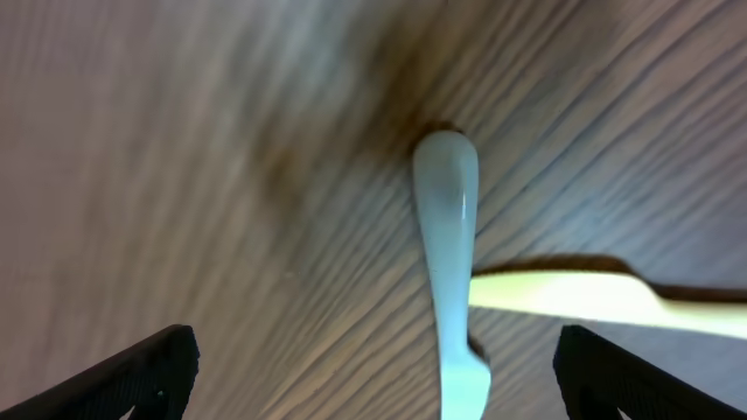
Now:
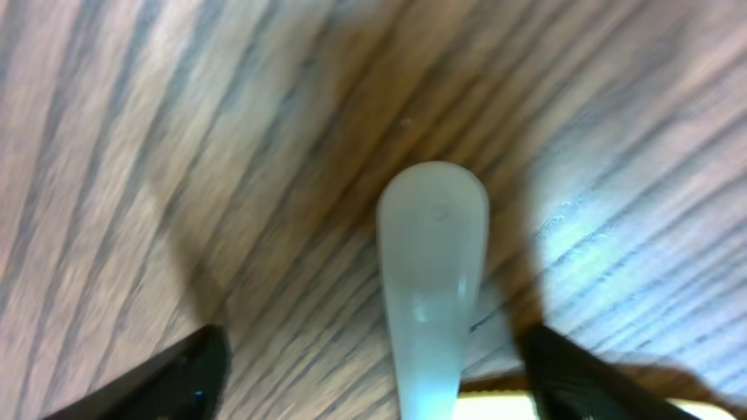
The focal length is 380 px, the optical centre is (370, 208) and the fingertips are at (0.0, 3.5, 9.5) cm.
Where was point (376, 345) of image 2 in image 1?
[413, 252]
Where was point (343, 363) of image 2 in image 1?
[388, 268]
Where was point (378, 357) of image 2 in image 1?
[414, 260]
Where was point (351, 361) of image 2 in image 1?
[393, 265]
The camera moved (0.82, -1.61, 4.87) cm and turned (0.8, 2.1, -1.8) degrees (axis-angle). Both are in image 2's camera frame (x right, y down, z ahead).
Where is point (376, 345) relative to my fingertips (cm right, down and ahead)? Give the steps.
Same point in image 1: (413, 252)
Lens distortion: small
Corrected for the turn = (413, 252) rotated by (-0.8, -2.1, 1.8) degrees = (398, 258)
Disparity in y = 258 − 345 = -87 px
Pixels from centre = 258 − 208 = 50 px
Depth = (focal length × move down − pixels from centre × move ahead) / disparity = (380 × (-1.61) − 50 × 4.87) / (-87) = (-611.8 − 243.5) / (-87) = -855.3 / (-87) = 9.8 cm
Right of the camera = (x − centre x) × depth / focal length = (376 − 370) × 9.8 / 380 = 0.2 cm
Down from the camera = (y − centre y) × depth / focal length = (345 − 208) × 9.8 / 380 = 3.5 cm
From the fingertips = (right, down, depth) − fingertips = (0.2, 3.5, 9.8) − (0.0, 3.5, 9.5) = (0.2, 0.0, 0.3) cm
Between the fingers? yes
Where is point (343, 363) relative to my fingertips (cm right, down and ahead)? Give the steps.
Same point in image 1: (388, 268)
Lens distortion: small
Corrected for the turn = (388, 268) rotated by (-0.8, -2.1, 1.8) degrees = (372, 274)
Disparity in y = 274 − 363 = -89 px
Pixels from centre = 274 − 208 = 66 px
Depth = (focal length × move down − pixels from centre × move ahead) / disparity = (380 × (-1.61) − 66 × 4.87) / (-89) = (-611.8 − 321.42) / (-89) = -933.22 / (-89) = 10.5 cm
Right of the camera = (x − centre x) × depth / focal length = (343 − 370) × 10.5 / 380 = -0.7 cm
Down from the camera = (y − centre y) × depth / focal length = (363 − 208) × 10.5 / 380 = 4.3 cm
From the fingertips = (right, down, depth) − fingertips = (-0.7, 4.3, 10.5) − (0.0, 3.5, 9.5) = (-0.7, 0.8, 1.0) cm
Between the fingers? maybe
